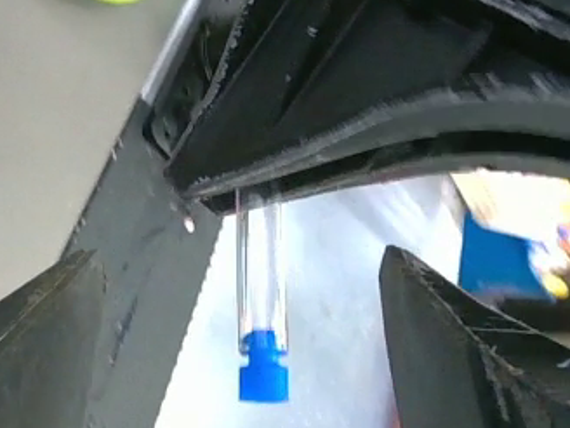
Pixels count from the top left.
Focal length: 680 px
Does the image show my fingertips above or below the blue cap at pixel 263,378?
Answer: The fingertips appear above the blue cap at pixel 263,378 in the image.
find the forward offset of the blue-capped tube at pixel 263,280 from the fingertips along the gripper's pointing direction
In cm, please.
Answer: 1.1 cm in the pointing direction.
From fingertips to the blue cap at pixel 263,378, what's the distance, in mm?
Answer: Around 34 mm, I'd say.
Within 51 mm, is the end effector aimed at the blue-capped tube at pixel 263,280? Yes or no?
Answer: yes
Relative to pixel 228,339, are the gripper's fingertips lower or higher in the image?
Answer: In the image, the gripper's fingertips appear higher than pixel 228,339.
